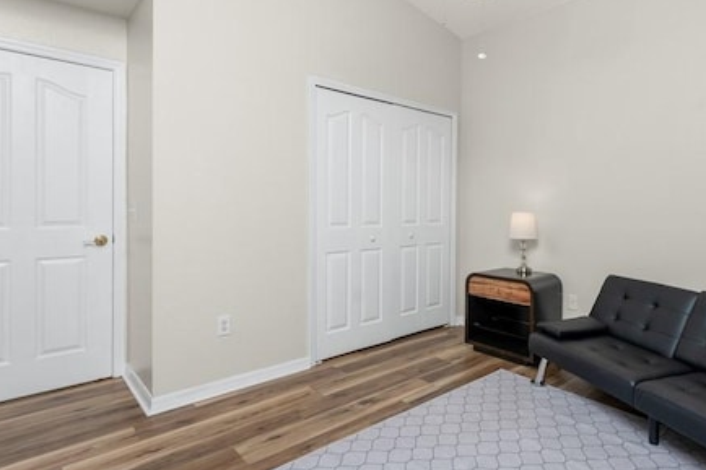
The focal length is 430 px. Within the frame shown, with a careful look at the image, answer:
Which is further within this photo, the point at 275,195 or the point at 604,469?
the point at 275,195

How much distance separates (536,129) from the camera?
357 cm

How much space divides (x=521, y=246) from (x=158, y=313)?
2.85 meters

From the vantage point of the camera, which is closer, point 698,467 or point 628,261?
point 698,467

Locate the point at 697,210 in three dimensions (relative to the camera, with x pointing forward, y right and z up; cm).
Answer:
(260, 232, 16)

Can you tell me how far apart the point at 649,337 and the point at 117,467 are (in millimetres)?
2985

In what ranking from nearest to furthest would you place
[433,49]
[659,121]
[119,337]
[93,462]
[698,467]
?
[698,467]
[93,462]
[659,121]
[119,337]
[433,49]

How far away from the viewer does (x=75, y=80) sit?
3.03 metres

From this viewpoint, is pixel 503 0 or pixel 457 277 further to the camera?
pixel 457 277

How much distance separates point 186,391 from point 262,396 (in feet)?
1.48

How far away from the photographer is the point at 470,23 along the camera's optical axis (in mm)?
3885

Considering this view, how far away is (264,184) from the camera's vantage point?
10.0ft

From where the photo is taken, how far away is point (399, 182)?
3823 millimetres

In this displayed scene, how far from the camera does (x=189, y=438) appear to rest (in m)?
2.46

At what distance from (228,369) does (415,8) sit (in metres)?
3.37

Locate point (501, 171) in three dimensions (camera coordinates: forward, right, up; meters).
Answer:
(3.88, 1.42, 0.61)

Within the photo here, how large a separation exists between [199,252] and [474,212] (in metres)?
2.57

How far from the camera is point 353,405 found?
2.73m

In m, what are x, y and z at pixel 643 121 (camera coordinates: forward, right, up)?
(2.85, 2.13, 0.84)

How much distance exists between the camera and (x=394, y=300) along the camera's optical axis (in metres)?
3.89

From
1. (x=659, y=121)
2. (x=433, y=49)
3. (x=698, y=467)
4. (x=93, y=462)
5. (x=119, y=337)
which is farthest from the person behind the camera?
(x=433, y=49)

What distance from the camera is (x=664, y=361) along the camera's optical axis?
231 centimetres

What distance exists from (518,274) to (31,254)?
342 centimetres
